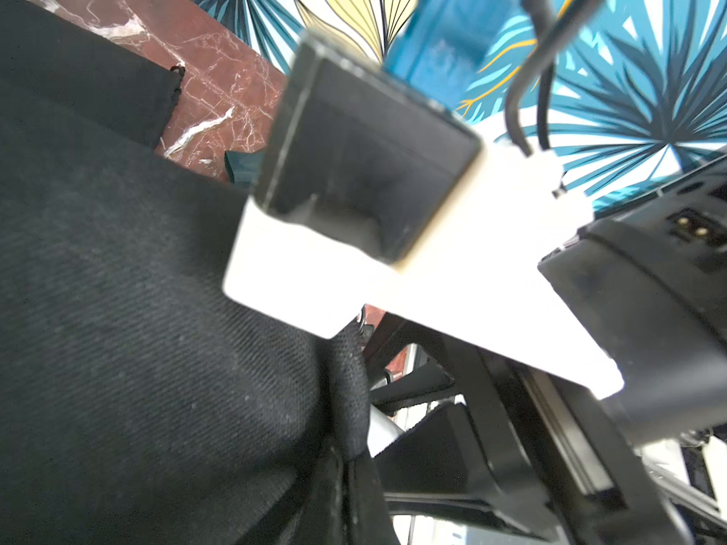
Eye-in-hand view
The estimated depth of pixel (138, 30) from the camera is 15.0 inches.
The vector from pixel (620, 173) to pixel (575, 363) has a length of 25.6 inches.
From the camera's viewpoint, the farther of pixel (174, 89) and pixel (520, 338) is pixel (174, 89).
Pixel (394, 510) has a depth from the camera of 4.8 inches.
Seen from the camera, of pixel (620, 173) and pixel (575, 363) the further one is pixel (620, 173).
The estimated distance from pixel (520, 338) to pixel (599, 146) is 24.3 inches.
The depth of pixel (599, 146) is 20.9 inches.
